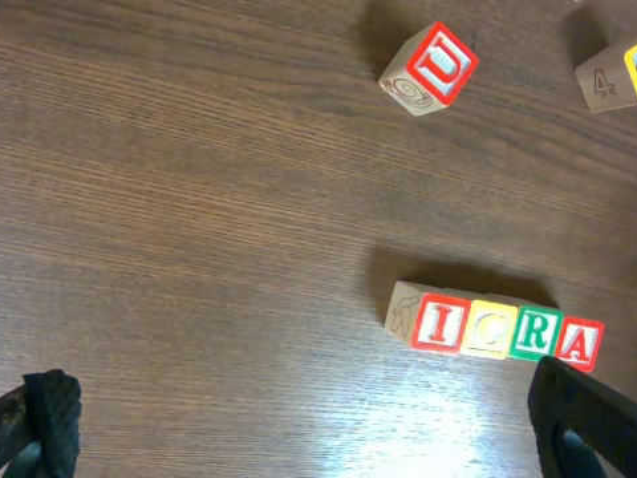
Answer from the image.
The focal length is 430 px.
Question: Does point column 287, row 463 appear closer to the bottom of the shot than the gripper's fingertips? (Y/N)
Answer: Y.

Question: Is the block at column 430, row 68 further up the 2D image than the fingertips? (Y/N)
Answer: Y.

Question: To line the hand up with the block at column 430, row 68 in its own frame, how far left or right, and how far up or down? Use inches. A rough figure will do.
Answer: It's 3 in right and 2 in up.

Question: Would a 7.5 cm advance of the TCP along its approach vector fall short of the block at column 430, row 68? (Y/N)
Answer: Y

